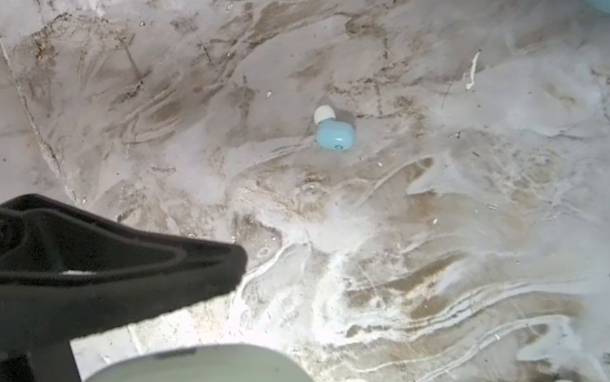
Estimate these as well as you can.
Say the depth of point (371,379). 0.30m.
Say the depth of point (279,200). 0.31m.
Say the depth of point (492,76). 0.28m.
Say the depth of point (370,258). 0.30m.
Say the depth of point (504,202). 0.29m.
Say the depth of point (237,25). 0.31m.
